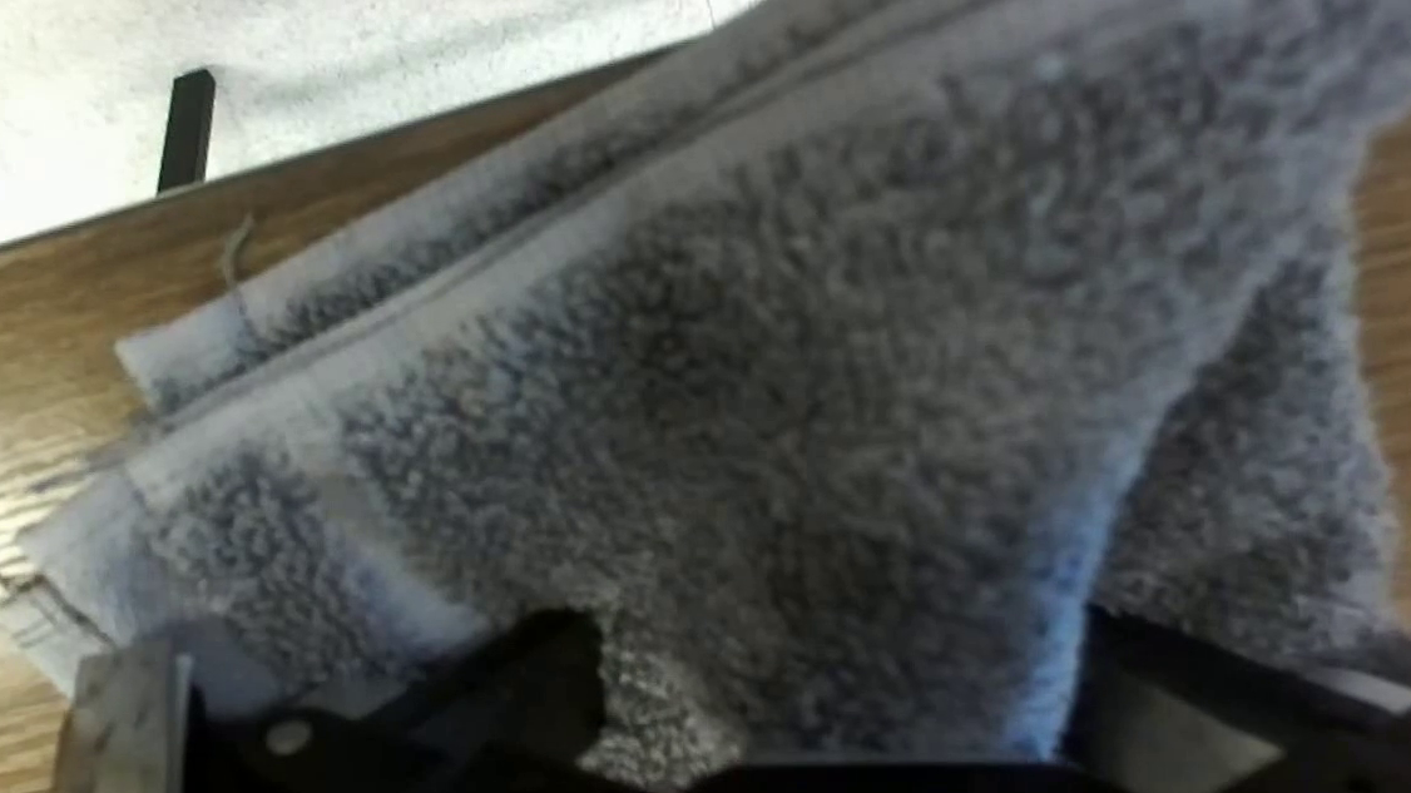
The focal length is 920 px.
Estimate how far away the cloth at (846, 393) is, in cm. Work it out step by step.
Physical size ~ 15.0 cm
Opposite edges: (144, 393), (1365, 393)
Size in pixels = 1365 - 144 = 1221 px
Distance = focal length * physical size / size in pixels = 920 * 15.0 / 1221 = 11.3 cm
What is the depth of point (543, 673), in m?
0.110
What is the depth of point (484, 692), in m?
0.105
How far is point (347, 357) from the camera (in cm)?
11.0
